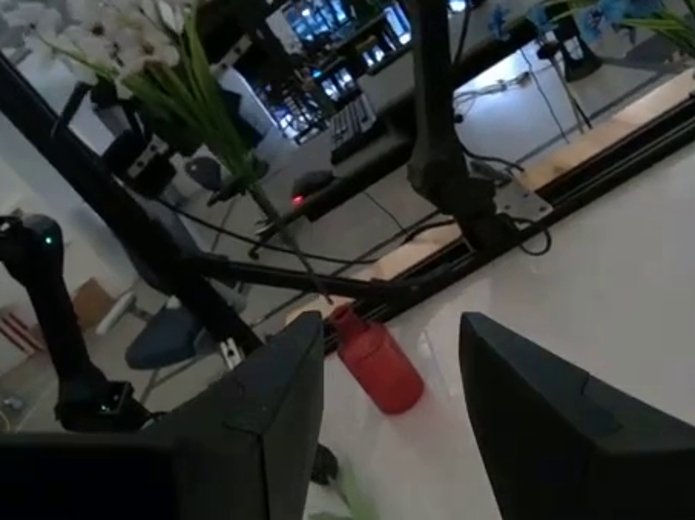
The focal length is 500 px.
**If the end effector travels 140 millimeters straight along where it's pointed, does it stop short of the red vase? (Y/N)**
Y.

